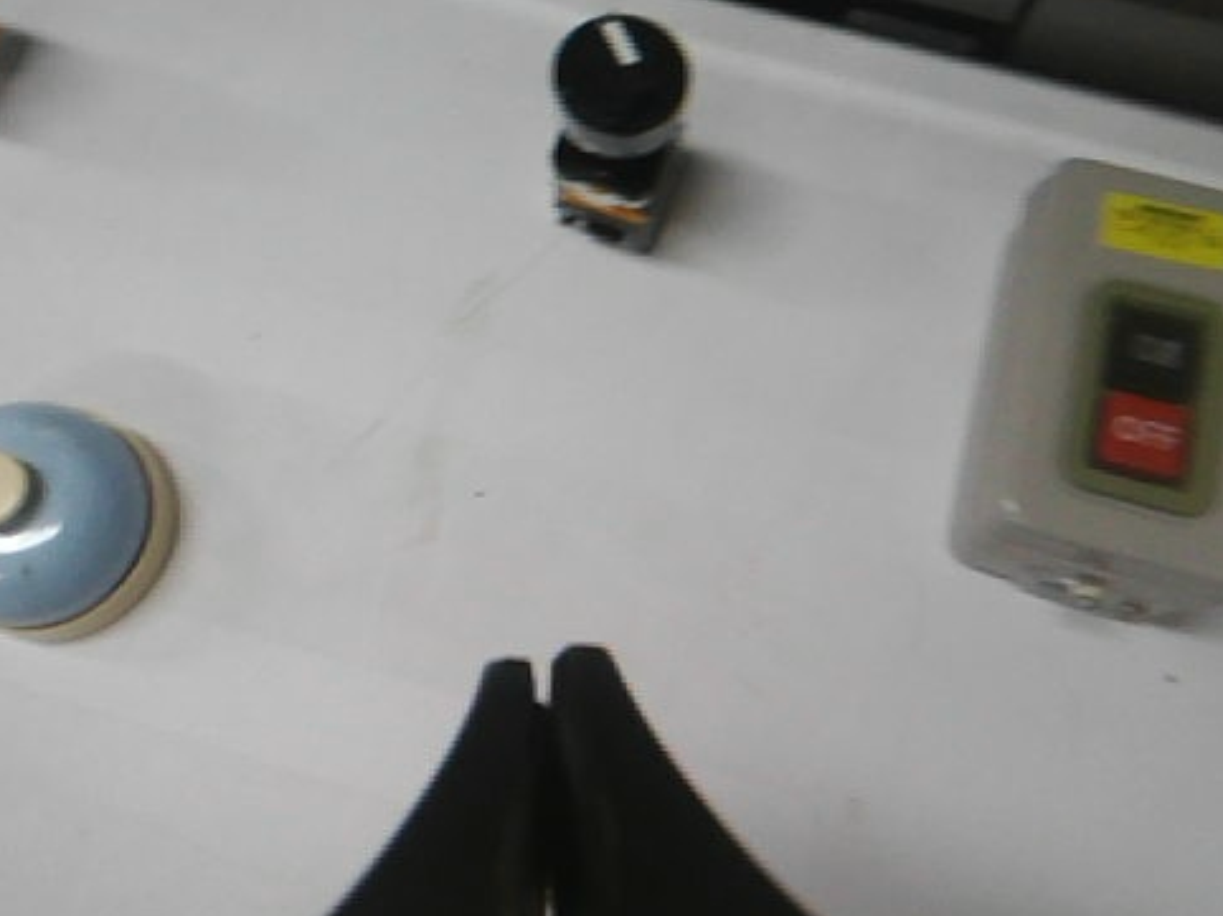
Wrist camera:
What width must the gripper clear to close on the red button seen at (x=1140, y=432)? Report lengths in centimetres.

Roughly 2.0cm.

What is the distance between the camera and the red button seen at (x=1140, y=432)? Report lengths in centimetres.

29.1cm or so.

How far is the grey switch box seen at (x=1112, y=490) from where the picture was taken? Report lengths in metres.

Its depth is about 0.288m.

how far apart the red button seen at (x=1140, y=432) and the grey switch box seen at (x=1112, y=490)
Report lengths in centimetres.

Somewhere around 1.6cm.

